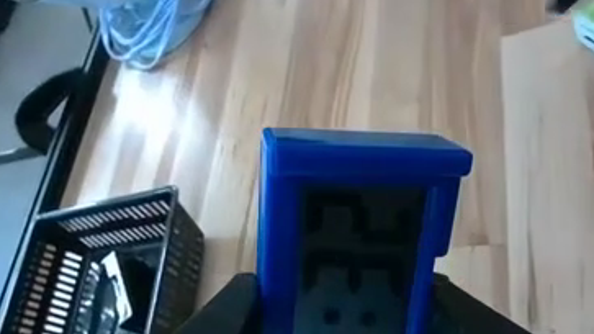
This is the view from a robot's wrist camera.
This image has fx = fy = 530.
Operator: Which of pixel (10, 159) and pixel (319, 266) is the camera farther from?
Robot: pixel (10, 159)
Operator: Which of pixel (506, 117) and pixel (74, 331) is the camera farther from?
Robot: pixel (74, 331)
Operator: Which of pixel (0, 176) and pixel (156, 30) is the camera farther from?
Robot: pixel (0, 176)
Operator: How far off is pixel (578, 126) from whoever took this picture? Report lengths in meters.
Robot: roughly 0.299 m
